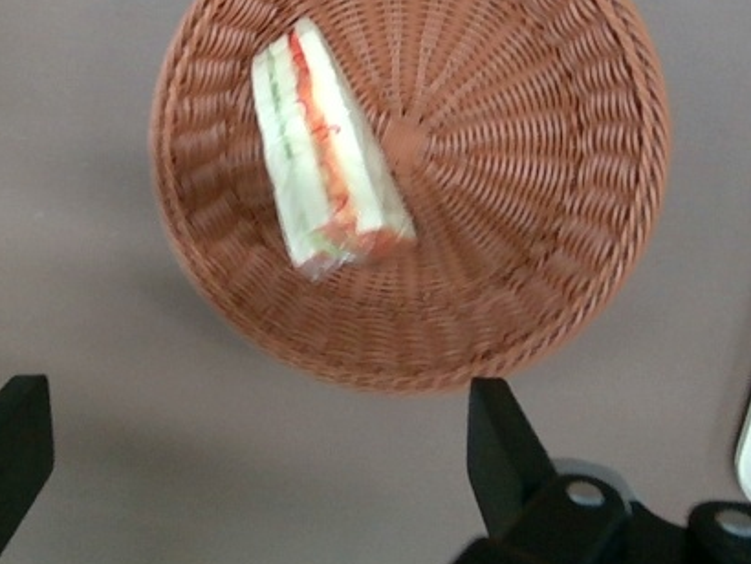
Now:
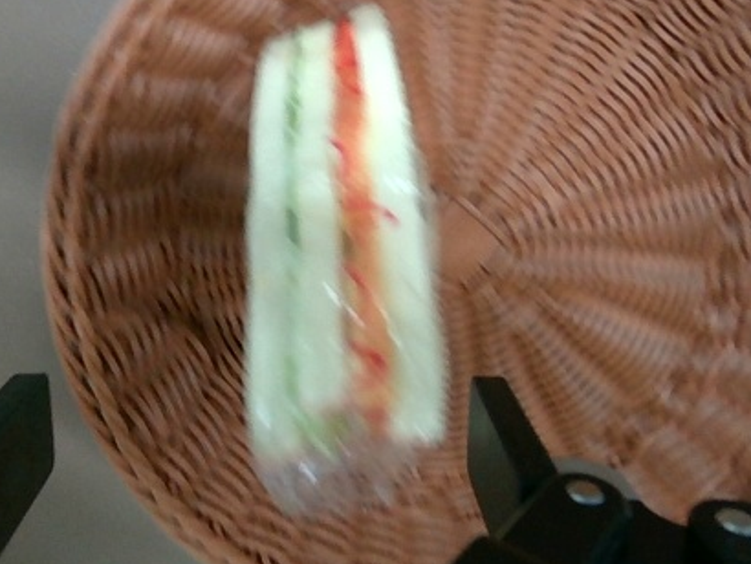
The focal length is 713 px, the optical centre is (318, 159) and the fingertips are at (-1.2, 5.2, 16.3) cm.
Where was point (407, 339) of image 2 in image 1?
[358, 185]
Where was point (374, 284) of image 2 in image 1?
[335, 164]
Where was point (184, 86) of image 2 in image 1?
[214, 99]
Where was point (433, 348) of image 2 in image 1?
[376, 187]
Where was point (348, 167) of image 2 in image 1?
[310, 110]
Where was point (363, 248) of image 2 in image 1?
[326, 148]
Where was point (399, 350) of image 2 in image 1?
[355, 191]
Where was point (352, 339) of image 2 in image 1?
[330, 193]
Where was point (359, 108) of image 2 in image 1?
[309, 77]
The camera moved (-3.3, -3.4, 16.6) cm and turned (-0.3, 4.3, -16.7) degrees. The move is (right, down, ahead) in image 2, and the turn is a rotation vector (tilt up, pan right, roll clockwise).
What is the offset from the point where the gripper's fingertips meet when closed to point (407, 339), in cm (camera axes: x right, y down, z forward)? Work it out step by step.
In image 1: (358, 185)
Lens distortion: small
Corrected for the turn = (358, 185) rotated by (0.3, -4.3, 16.7) degrees = (297, 184)
Parallax in y = 184 - 339 = -155 px
Pixels from centre = 184 - 159 = 25 px
Depth = (focal length * move down - pixels from centre * move ahead) / parallax = (713 * (-3.4) - 25 * 16.6) / (-155) = (-2424.2 - 415) / (-155) = -2839.2 / (-155) = 18.3 cm
Right of the camera = (x - centre x) * depth / focal length = (407 - 318) * 18.3 / 713 = 2.3 cm
Down from the camera = (y - centre y) * depth / focal length = (339 - 159) * 18.3 / 713 = 4.6 cm
Offset = (right, down, depth) - fingertips = (2.3, 4.6, 18.3) - (-1.2, 5.2, 16.3) = (3.5, -0.6, 2.0) cm
If I closed now, would that point be between the fingertips? no
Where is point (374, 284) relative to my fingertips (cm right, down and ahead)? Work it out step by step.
In image 1: (335, 164)
Lens distortion: small
Corrected for the turn = (335, 164) rotated by (0.3, -4.3, 16.7) degrees = (281, 157)
Parallax in y = 157 - 284 = -127 px
Pixels from centre = 157 - 159 = -2 px
Depth = (focal length * move down - pixels from centre * move ahead) / parallax = (713 * (-3.4) - (-2) * 16.6) / (-127) = (-2424.2 - (-33.2)) / (-127) = -2391 / (-127) = 18.8 cm
Right of the camera = (x - centre x) * depth / focal length = (374 - 318) * 18.8 / 713 = 1.5 cm
Down from the camera = (y - centre y) * depth / focal length = (284 - 159) * 18.8 / 713 = 3.3 cm
Offset = (right, down, depth) - fingertips = (1.5, 3.3, 18.8) - (-1.2, 5.2, 16.3) = (2.7, -1.9, 2.5) cm
If I closed now, would that point be between the fingertips? no
